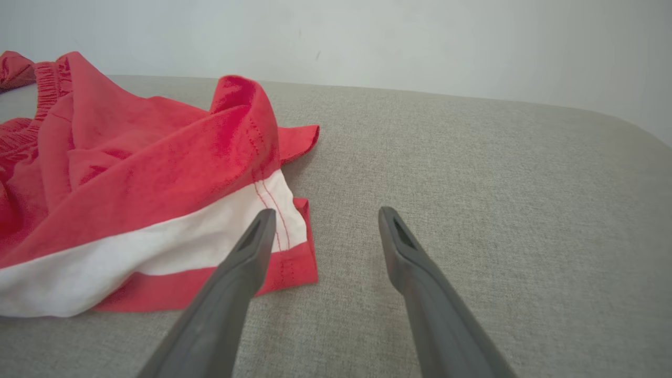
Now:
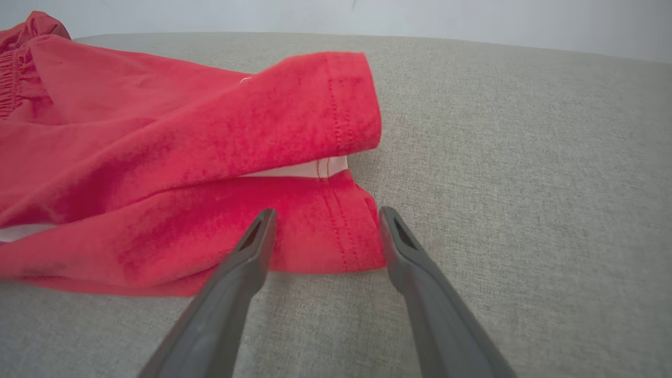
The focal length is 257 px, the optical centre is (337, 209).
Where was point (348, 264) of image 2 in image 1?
[306, 279]
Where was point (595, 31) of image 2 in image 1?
[518, 80]
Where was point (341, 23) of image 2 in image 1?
[306, 72]
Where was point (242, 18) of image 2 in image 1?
[215, 65]
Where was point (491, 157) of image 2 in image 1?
[423, 188]
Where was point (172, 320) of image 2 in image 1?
[150, 337]
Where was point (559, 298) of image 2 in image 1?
[475, 296]
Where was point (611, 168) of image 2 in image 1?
[518, 193]
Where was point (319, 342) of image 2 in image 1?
[282, 345]
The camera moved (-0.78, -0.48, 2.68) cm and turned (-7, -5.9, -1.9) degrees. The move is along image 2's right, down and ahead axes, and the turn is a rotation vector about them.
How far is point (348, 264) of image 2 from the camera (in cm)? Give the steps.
Same point in image 1: (306, 279)
Lens distortion: small
With the camera's turn undone = (306, 279) rotated by (7, 5.9, 1.9) degrees = (331, 245)
Disparity in y = 245 − 264 = -19 px
Pixels from centre = 245 − 209 = 36 px
Depth = (focal length × move down − pixels from centre × move ahead) ÷ disparity = (257 × (-0.48) − 36 × 2.68) ÷ (-19) = (-123.36 − 96.48) ÷ (-19) = -219.84 ÷ (-19) = 11.6 cm
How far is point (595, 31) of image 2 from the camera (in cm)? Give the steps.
Same point in image 1: (518, 80)
Lens distortion: too large to triangulate
Depth by eye ≈ 35.5 cm
